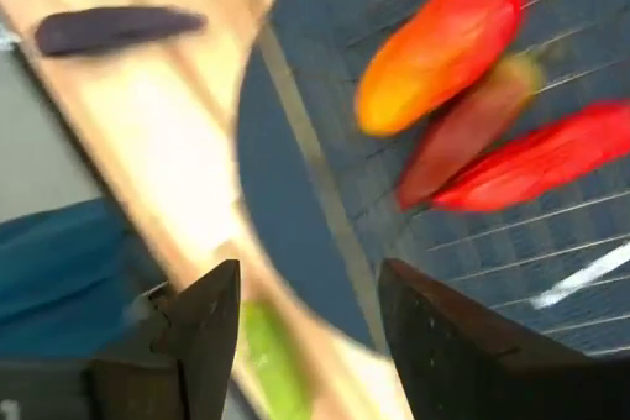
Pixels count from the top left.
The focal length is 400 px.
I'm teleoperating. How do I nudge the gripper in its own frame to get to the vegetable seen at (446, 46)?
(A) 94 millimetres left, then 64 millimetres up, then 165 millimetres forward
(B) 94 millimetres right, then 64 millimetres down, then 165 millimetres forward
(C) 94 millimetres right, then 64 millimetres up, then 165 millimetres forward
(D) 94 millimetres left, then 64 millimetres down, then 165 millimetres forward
C
